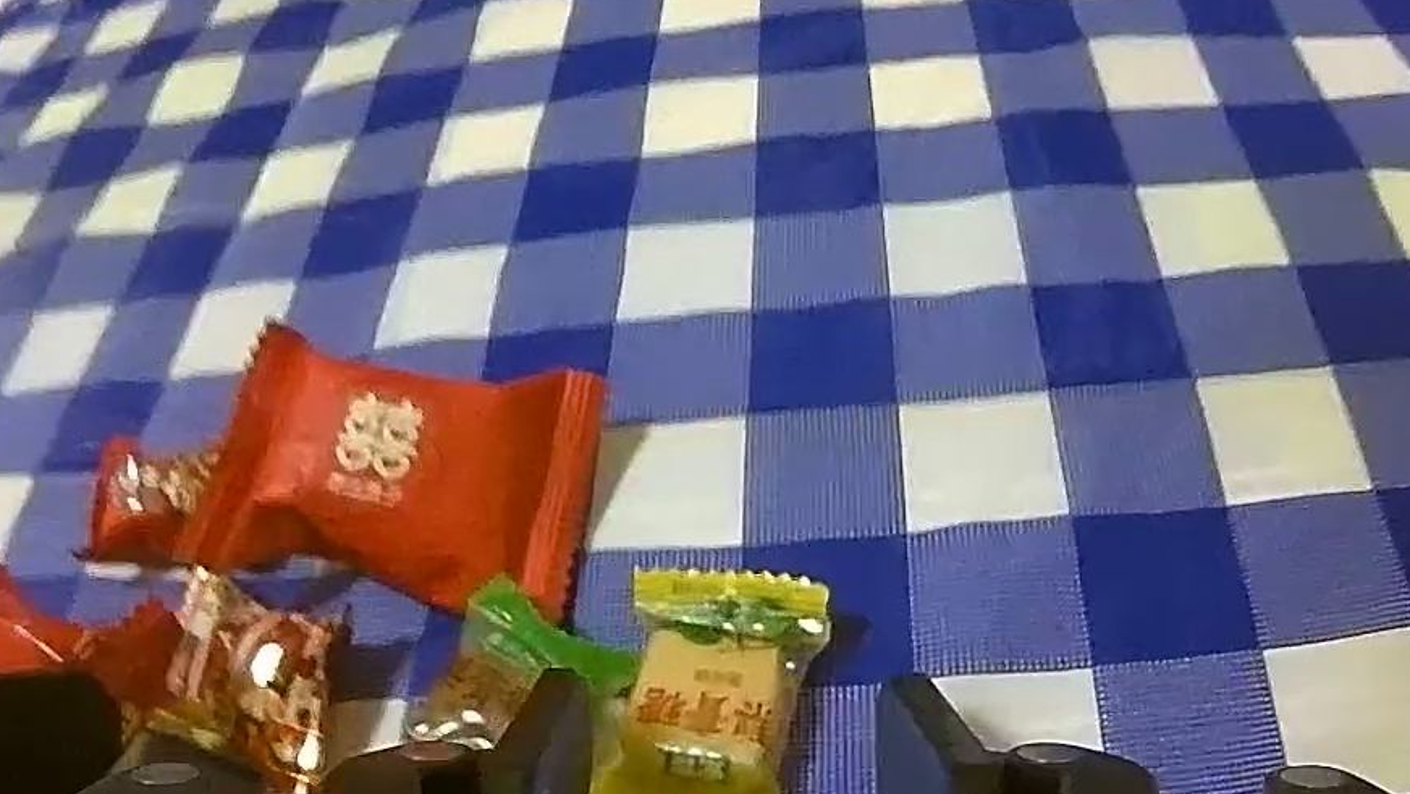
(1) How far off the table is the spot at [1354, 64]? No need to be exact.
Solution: 0.00 m
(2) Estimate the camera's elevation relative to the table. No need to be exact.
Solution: 0.17 m
